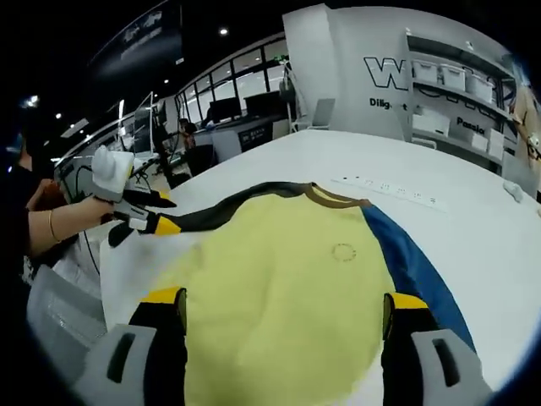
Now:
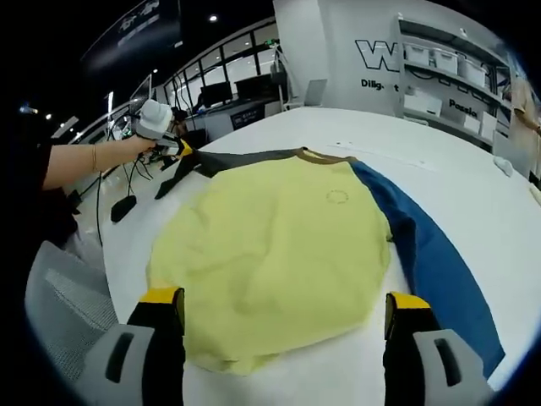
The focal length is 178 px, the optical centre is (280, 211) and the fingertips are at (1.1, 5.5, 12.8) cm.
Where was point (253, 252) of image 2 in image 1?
[251, 309]
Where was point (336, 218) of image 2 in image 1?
[339, 282]
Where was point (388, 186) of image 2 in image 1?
[401, 240]
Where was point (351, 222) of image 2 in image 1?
[355, 287]
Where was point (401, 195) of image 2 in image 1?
[414, 252]
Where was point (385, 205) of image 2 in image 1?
[395, 267]
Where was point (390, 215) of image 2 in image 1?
[398, 279]
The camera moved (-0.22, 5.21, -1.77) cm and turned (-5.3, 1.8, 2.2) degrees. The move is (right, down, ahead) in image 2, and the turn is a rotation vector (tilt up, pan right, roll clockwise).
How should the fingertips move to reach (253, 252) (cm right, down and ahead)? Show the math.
In image 1: (251, 309)
Lens distortion: too large to triangulate
Depth ≈ 20.6 cm
Right of the camera ≈ -3.3 cm
Down from the camera ≈ 4.9 cm
From the fingertips = (right, down, depth) − fingertips = (-3.3, 4.9, 20.6) − (1.1, 5.5, 12.8) = (-4.4, -0.6, 7.8) cm
Would closing now pinch that exact spot? no
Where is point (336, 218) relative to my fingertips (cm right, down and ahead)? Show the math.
In image 1: (339, 282)
Lens distortion: too large to triangulate
Depth ≈ 22.8 cm
Right of the camera ≈ 7.3 cm
Down from the camera ≈ 1.0 cm
From the fingertips = (right, down, depth) − fingertips = (7.3, 1.0, 22.8) − (1.1, 5.5, 12.8) = (6.2, -4.5, 10.0) cm
Would closing now pinch that exact spot? no
